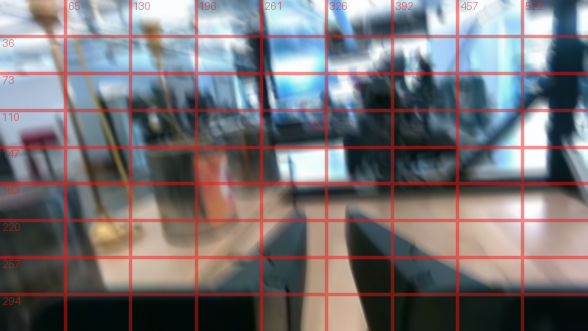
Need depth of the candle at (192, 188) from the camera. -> about 26.6 centimetres
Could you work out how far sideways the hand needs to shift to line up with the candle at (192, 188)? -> 10.4 centimetres left
